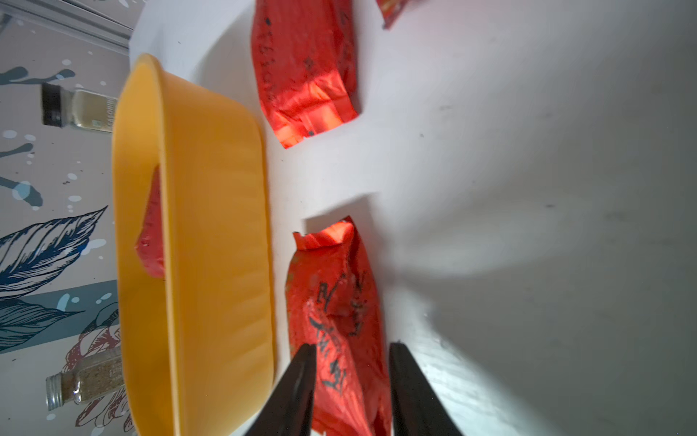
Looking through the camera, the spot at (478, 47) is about 8.8 cm away.
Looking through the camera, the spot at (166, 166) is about 12.1 cm away.
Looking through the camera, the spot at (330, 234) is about 12.0 cm away.
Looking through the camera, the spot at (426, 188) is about 10.3 cm away.
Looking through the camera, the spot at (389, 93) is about 11.2 cm away.
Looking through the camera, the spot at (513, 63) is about 8.2 cm away.
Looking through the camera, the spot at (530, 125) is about 8.0 cm away.
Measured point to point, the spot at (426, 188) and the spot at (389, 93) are 4.4 cm apart.
